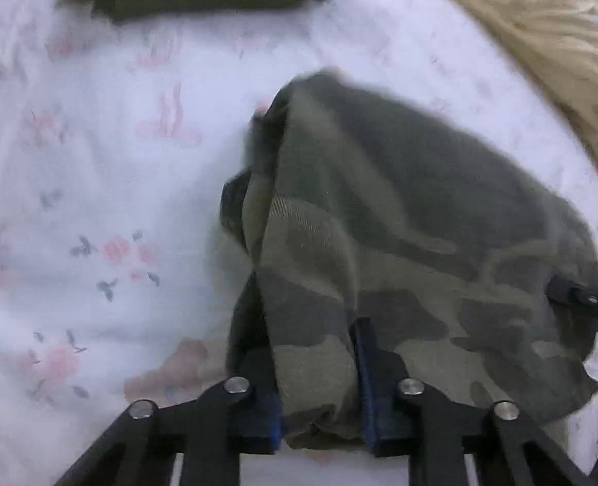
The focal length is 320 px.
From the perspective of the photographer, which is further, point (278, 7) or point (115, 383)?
point (278, 7)

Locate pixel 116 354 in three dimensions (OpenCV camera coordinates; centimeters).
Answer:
(-9.7, 5.8, 14.0)

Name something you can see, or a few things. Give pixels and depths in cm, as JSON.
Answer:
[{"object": "floral sheet", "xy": [64, 205], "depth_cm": 15.8}, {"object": "camouflage pants", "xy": [404, 246], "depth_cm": 14.7}]

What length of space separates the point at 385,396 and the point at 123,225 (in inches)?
6.50

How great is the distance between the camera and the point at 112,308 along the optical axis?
149 mm

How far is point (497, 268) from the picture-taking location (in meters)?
0.159

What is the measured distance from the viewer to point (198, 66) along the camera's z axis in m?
0.229

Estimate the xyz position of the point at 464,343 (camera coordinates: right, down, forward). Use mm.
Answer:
(90, 56, 151)

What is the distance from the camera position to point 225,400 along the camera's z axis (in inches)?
2.81

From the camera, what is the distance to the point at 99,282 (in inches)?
5.96

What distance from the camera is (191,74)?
0.225 metres

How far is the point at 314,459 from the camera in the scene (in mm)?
147

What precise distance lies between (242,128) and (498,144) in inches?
11.74

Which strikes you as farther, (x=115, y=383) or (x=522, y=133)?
(x=522, y=133)

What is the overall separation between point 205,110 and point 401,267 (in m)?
0.178

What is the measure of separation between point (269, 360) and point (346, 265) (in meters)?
0.046

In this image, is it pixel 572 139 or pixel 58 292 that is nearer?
pixel 58 292

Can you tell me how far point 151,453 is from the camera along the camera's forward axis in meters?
0.056
